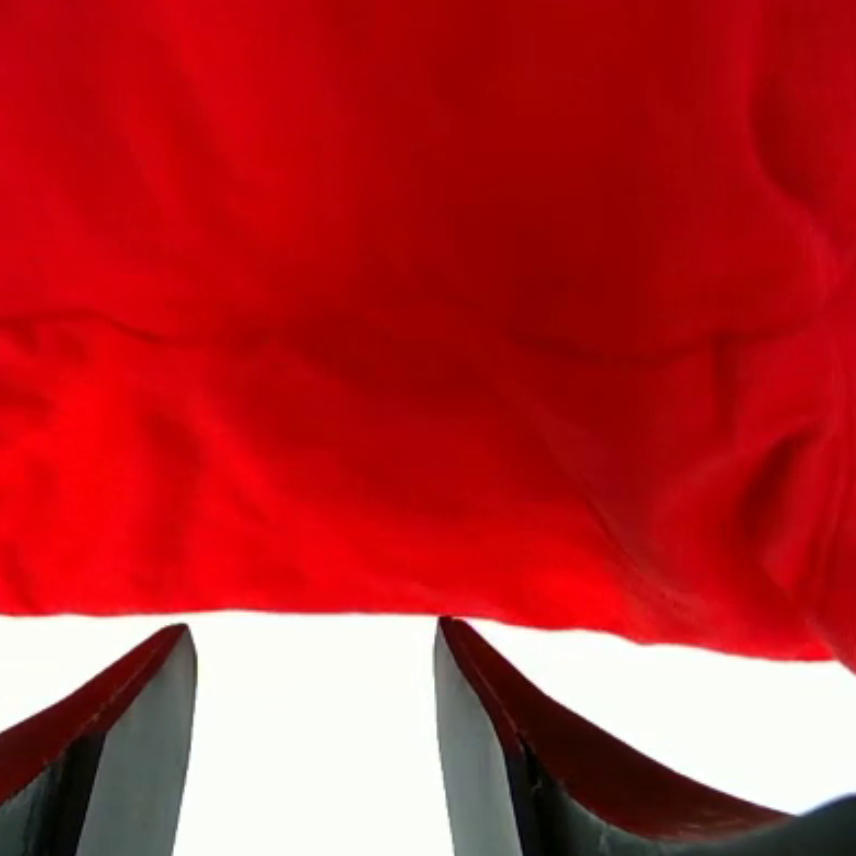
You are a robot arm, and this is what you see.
fingertip-to-red cloth at (650, 207) lateral offset (metres; positive means right): 0.048
the red cloth at (650, 207) distance from viewpoint (metres): 0.121
